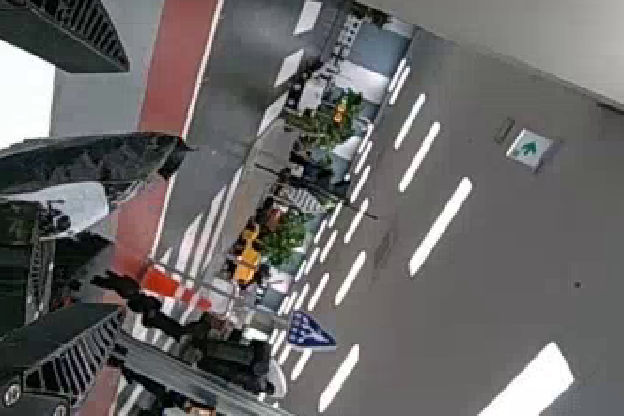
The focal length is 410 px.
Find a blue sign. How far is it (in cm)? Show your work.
Pixel: (307, 336)
Edges: (289, 327), (333, 338)
Apparent span = sqrt((333 - 289)**2 + (338 - 327)**2) = 45 px
True span ~ 41.6 cm
Distance = focal length * true span / apparent span = 410 * 41.6 / 45 = 379.0 cm
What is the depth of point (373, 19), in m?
8.204
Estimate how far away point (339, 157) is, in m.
8.733
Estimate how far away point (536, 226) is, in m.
2.729
